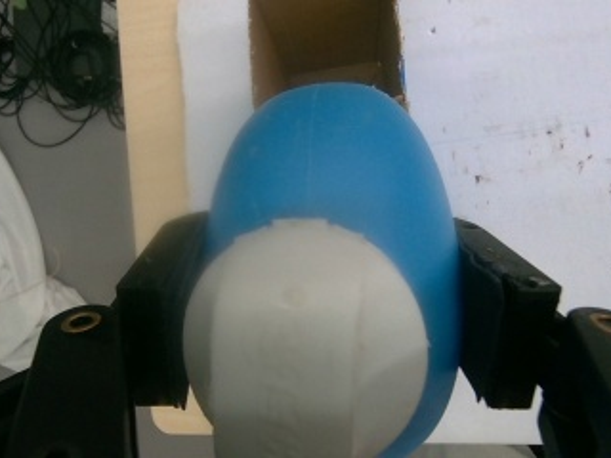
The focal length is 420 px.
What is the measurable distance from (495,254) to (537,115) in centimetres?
38.4

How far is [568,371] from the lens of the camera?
7.3 cm

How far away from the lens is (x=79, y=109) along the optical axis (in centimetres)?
122.2

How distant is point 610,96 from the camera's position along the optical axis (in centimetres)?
39.8

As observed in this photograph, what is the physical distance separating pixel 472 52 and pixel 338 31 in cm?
14.7

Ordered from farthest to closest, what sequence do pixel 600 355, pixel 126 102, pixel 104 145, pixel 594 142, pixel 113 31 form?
pixel 104 145 → pixel 113 31 → pixel 126 102 → pixel 594 142 → pixel 600 355

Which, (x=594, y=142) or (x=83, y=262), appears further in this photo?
(x=83, y=262)

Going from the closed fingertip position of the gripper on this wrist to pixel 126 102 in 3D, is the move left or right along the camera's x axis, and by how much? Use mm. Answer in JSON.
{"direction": "left", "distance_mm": 223}

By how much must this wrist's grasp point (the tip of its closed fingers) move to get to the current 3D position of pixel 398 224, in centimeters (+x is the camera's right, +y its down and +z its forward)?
(1.5, -0.8, -3.6)

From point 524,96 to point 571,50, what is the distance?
5.7 cm

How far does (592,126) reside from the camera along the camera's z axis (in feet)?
1.311

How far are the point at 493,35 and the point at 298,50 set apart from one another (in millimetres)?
193

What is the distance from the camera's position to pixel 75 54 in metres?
1.164

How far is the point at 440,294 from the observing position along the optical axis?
3.24 inches

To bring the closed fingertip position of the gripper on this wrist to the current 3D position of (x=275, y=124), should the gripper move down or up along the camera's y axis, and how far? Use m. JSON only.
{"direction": "up", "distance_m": 0.029}

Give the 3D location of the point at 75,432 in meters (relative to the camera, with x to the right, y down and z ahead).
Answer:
(-0.028, 0.025, 0.049)

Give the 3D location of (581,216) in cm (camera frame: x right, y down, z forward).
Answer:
(25.5, -1.1, 40.0)

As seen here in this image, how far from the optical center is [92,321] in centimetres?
7.0

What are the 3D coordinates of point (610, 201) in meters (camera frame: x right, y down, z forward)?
(0.278, -0.025, 0.397)

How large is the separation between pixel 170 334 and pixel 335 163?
0.044m

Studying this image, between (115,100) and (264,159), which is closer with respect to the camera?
(264,159)

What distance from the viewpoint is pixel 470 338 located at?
87 mm

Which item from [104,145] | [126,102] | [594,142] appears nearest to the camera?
[594,142]

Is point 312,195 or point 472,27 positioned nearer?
point 312,195

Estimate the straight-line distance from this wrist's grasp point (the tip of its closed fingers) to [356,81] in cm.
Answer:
35.4

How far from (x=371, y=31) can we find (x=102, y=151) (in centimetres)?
108.7

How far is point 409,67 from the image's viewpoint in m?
0.426
